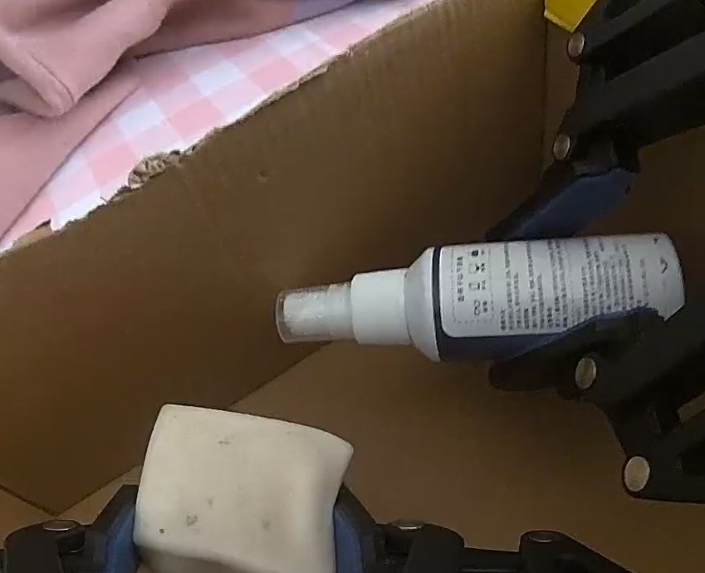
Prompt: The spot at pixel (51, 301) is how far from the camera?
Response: It's roughly 14.2 cm from the lens.

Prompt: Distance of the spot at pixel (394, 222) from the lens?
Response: Depth: 19.5 cm.

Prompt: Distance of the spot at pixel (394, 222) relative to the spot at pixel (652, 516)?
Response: Just about 12.9 cm.

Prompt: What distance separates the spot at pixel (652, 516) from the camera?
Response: Around 17.9 cm.

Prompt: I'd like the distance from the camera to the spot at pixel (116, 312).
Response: Approximately 15.7 cm.

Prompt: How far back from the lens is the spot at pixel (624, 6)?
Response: Maybe 12.9 cm.

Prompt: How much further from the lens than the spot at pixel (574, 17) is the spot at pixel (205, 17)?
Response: Close to 19.0 cm.

